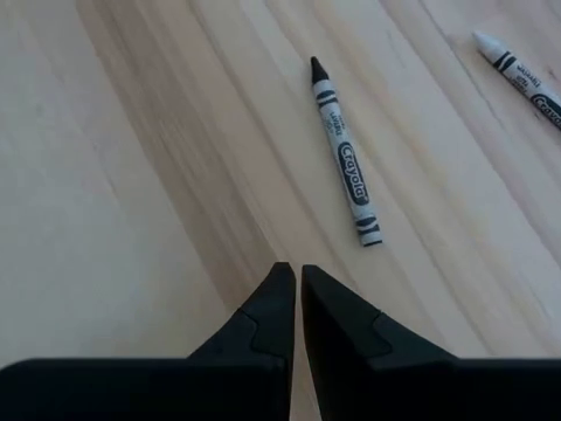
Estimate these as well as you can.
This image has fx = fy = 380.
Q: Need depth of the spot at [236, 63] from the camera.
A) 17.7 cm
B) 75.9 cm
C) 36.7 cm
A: A
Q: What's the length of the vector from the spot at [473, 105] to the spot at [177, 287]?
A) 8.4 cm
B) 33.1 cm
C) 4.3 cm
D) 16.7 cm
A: D
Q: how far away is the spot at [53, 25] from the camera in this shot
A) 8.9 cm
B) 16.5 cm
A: B
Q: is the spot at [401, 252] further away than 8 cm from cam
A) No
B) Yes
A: B
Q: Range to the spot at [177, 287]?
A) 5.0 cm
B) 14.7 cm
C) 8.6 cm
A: B
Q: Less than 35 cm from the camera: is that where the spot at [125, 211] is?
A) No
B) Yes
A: B
